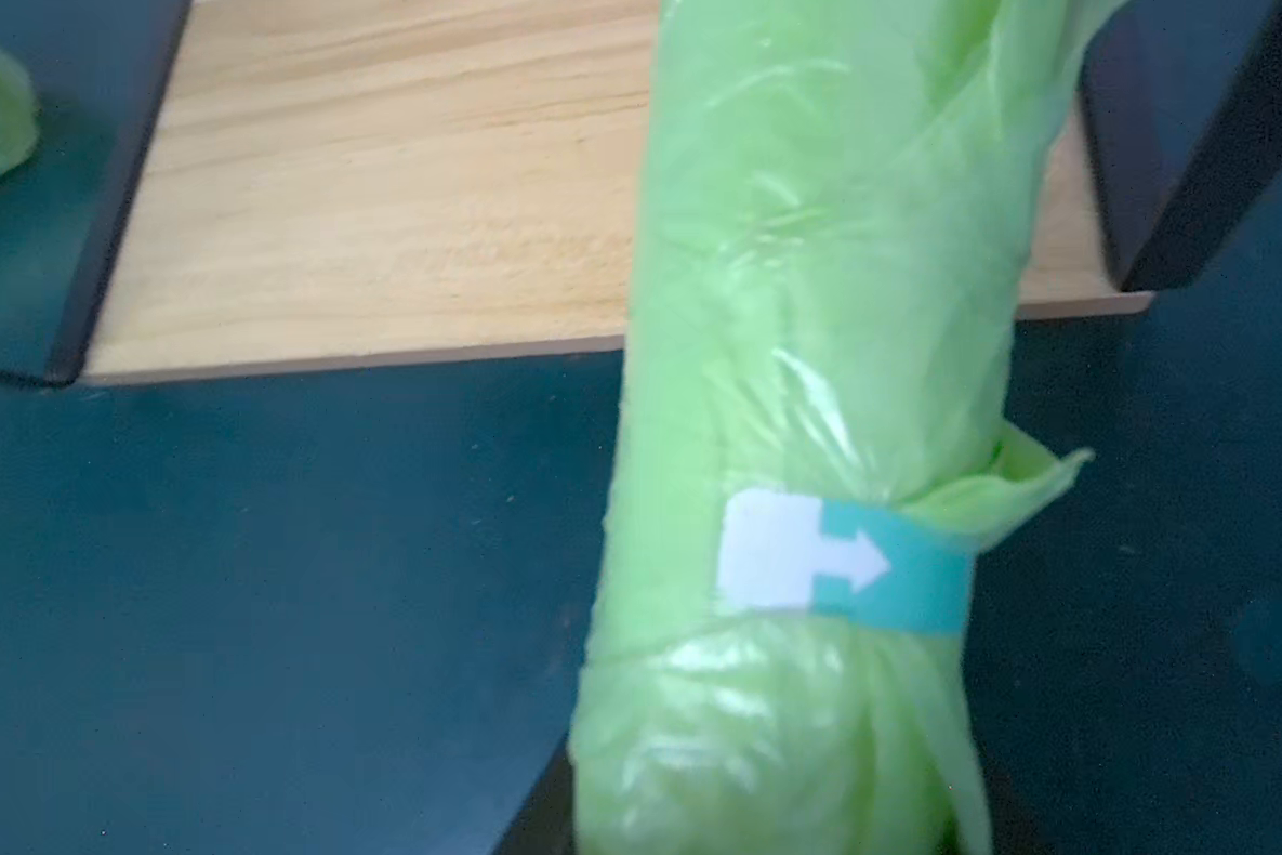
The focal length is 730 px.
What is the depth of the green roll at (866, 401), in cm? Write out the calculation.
Real span ≈ 4.3 cm
Opposite edges: (624, 371), (1002, 418)
Span in the image = sqrt((1002 - 624)^2 + (418 - 371)^2) = 381 px
Depth = focal length * real span / span in the image = 730 * 4.3 / 381 = 8.2 cm
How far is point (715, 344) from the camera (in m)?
0.079
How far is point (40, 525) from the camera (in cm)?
21.3
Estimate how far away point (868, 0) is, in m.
0.089
